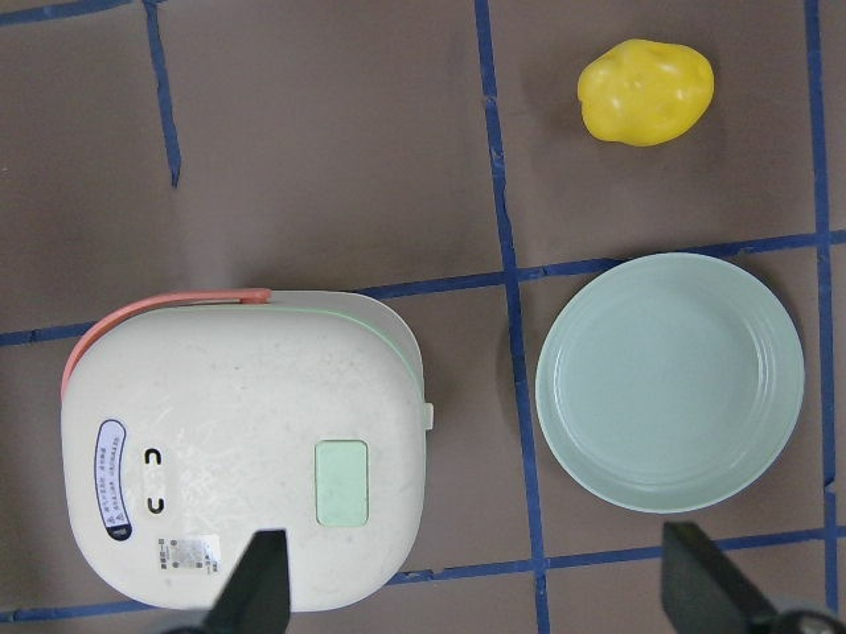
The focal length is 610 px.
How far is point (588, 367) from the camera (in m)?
0.47
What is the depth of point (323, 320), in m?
0.31
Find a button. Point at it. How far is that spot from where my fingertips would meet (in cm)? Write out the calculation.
Where the fingertips would meet: pixel (472, 542), depth ~ 16.0 cm
Button: pixel (341, 482), depth ~ 30.2 cm
Forward = object depth - fingertip depth = 30.2 - 16.0 = 14.2 cm
Right of the fingertips ~ -5.5 cm
Down from the fingertips ~ 2.4 cm
Total distance = sqrt(forward**2 + right**2 + down**2) = sqrt(14.2**2 + (-5.5)**2 + 2.4**2) = 15.4 cm
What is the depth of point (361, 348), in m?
0.30
